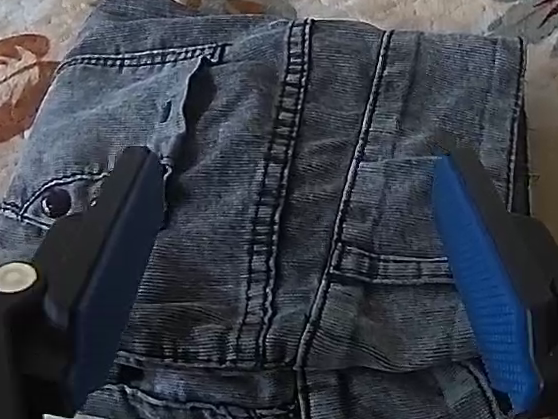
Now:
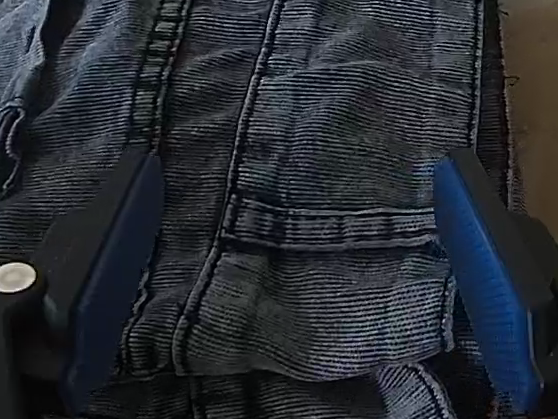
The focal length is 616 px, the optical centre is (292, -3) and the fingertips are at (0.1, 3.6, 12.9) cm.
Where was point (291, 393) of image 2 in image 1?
[375, 383]
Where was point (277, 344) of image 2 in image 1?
[374, 346]
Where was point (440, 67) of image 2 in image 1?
[486, 165]
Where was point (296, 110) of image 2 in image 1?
[386, 187]
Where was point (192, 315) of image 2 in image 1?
[315, 324]
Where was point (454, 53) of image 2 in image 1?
[495, 156]
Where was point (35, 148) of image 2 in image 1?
[180, 198]
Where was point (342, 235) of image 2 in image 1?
[420, 274]
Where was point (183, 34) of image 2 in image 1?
[300, 123]
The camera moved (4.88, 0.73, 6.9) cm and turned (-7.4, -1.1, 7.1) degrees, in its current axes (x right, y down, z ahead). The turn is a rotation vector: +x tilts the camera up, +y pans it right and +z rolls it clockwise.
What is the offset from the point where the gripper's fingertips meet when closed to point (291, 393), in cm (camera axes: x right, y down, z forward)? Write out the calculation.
In image 1: (375, 383)
Lens distortion: too large to triangulate
Estimated depth ≈ 13.0 cm
Right of the camera ≈ 0.0 cm
Down from the camera ≈ 9.8 cm
From the fingertips = (right, down, depth) − fingertips = (0.0, 9.8, 13.0) − (0.1, 3.6, 12.9) = (-0.1, 6.2, 0.1) cm
If I closed now, would that point be between the fingertips? no
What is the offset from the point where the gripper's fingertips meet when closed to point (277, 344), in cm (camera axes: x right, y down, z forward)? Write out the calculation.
In image 1: (374, 346)
Lens distortion: too large to triangulate
Estimated depth ≈ 13.1 cm
Right of the camera ≈ -0.4 cm
Down from the camera ≈ 8.3 cm
From the fingertips = (right, down, depth) − fingertips = (-0.4, 8.3, 13.1) − (0.1, 3.6, 12.9) = (-0.5, 4.7, 0.2) cm
If I closed now, would that point be between the fingertips? no
